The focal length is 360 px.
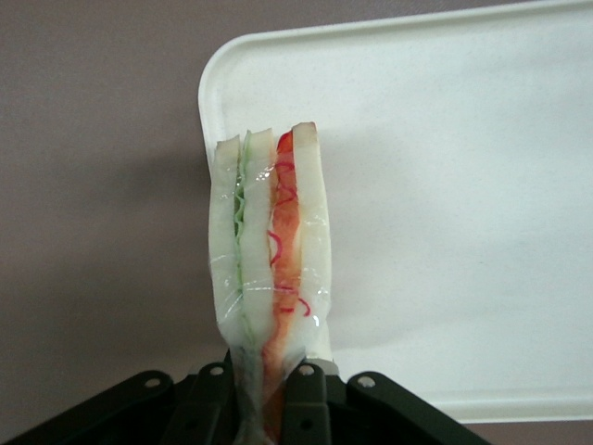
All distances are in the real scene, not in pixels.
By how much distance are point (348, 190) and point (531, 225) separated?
0.12m

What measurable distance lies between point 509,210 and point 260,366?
0.600ft

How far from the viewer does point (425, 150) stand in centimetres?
21.3

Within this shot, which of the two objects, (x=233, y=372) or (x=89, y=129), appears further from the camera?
(x=89, y=129)

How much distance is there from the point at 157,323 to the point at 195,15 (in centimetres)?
20.2

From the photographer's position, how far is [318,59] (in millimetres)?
200

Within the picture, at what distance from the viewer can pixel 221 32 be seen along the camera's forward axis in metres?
0.20

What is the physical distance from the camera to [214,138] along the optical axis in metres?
0.21

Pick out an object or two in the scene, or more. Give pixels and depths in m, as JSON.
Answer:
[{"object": "sandwich", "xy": [269, 269], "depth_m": 0.137}]

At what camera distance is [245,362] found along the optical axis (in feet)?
0.43

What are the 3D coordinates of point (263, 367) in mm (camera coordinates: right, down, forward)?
(-13, 50, 128)

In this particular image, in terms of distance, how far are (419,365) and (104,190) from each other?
9.77 inches

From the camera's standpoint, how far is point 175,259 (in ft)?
0.80

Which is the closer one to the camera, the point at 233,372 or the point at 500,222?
the point at 233,372

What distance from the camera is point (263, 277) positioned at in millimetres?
137

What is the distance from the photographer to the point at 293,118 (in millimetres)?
210

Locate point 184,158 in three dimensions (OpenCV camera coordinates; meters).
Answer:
(-0.071, -0.043, 0.221)

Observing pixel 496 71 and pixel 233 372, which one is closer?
pixel 233 372
